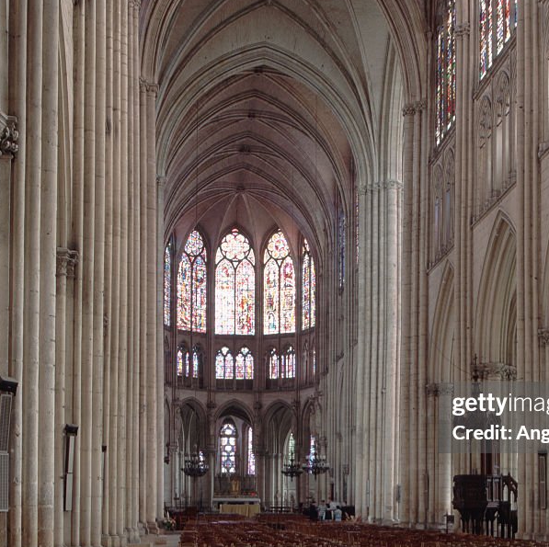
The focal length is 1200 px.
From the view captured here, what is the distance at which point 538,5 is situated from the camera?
31.5 metres

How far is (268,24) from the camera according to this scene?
57.5m

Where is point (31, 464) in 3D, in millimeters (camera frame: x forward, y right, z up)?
(15783, -3129, -2470)

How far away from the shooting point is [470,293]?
128 ft

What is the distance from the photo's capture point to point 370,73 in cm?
5586

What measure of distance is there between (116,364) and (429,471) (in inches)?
678

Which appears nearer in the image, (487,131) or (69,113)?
(69,113)

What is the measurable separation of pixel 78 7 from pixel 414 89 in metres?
25.3

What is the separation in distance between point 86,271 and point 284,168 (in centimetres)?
5320

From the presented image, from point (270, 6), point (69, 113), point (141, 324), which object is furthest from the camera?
point (270, 6)

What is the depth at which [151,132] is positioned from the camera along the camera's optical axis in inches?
1904

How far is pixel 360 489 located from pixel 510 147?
30200 millimetres

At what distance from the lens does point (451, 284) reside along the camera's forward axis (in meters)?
44.1

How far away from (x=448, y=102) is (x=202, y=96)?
21072 mm

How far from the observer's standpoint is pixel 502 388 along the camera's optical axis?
37119 millimetres

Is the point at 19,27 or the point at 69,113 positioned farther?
the point at 69,113

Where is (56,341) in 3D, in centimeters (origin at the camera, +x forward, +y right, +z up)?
(2134, -381, -119)

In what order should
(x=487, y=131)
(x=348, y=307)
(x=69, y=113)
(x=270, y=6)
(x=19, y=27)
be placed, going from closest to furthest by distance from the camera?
1. (x=19, y=27)
2. (x=69, y=113)
3. (x=487, y=131)
4. (x=270, y=6)
5. (x=348, y=307)

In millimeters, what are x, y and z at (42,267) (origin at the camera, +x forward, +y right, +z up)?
(16293, -3091, 87)

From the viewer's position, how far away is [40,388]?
1642 cm

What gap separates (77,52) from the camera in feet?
78.8

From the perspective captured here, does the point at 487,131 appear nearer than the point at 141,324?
Yes

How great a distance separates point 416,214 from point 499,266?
1135 cm
